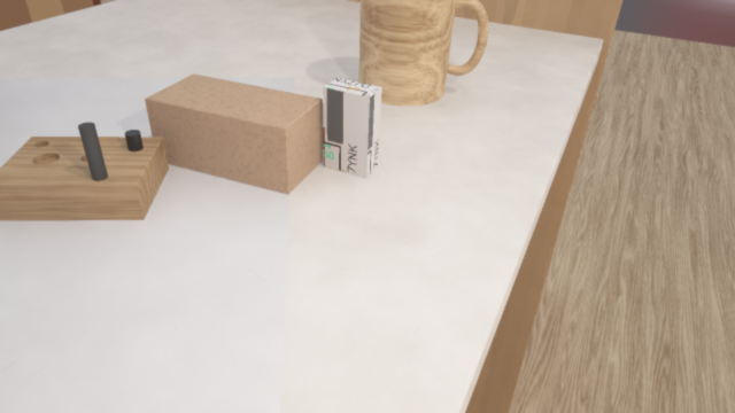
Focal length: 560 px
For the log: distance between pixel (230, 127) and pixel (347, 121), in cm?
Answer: 9 cm.
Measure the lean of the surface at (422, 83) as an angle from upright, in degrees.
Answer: 1°.
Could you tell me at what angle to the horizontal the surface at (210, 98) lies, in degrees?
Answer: 0°.
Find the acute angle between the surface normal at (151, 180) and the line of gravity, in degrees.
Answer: 90°.
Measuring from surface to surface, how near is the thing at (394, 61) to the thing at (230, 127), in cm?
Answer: 13 cm.
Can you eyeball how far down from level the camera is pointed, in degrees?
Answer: 33°.
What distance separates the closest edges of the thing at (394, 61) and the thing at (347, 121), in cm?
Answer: 12 cm.
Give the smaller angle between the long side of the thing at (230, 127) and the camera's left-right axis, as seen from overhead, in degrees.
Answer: 22°.
